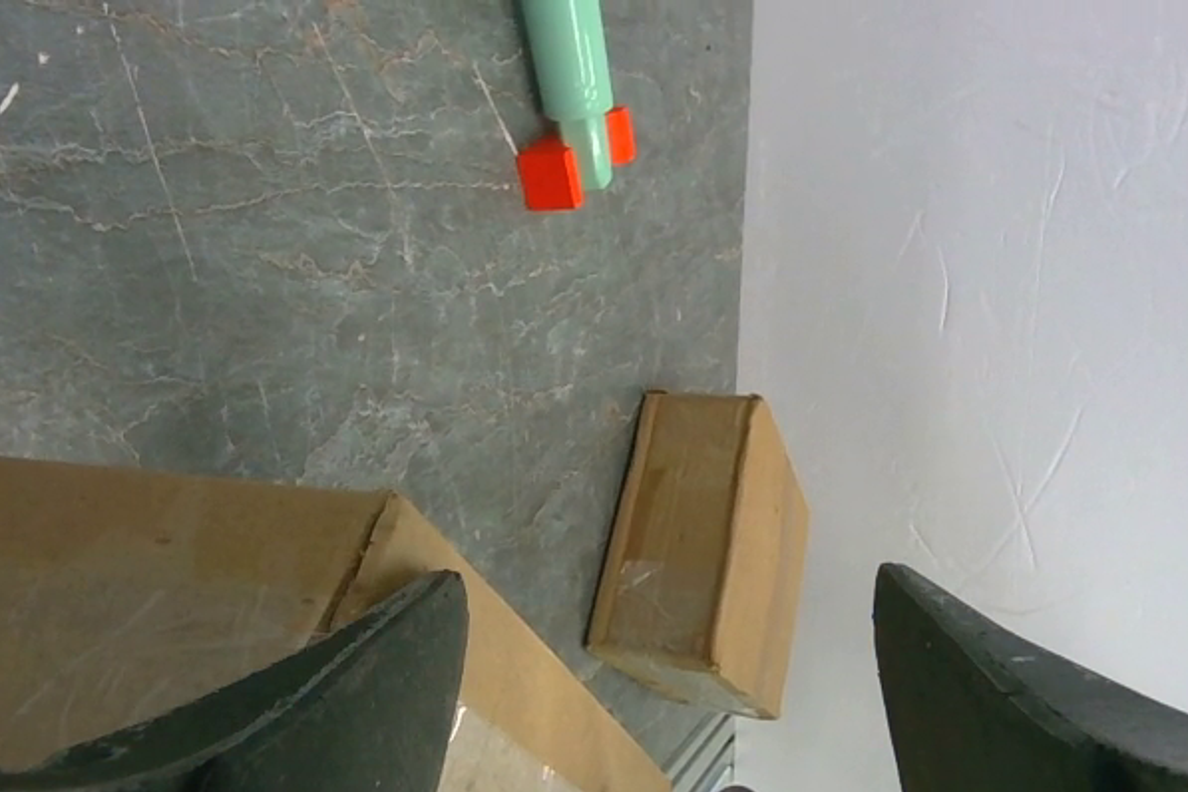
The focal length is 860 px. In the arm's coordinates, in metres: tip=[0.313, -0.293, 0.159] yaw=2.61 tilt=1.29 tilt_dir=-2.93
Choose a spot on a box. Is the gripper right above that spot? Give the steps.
Box: at (693, 621)
Going straight down, the gripper lands at: (60, 522)
Offset right in the image ≈ 0.290 m
Offset up in the image ≈ -0.114 m
Image right, in the arm's axes = (cos(yaw), sin(yaw)) = (cos(2.61), sin(2.61)) = (-0.862, 0.507)
Image up, in the arm's axes = (-sin(yaw), cos(yaw)) = (-0.507, -0.862)
Move = offset right × image right + offset up × image up = 0.290 × (-0.862, 0.507) + (-0.114) × (-0.507, -0.862) = (-0.192, 0.245) m
Target = tip + move = (0.313, -0.293) + (-0.192, 0.245) = (0.121, -0.048) m
Length of the move = √((-0.192)² + 0.245²) = 0.311 m
Lined up (within 0.02 m)? 0.311 ≥ 0.02, so no
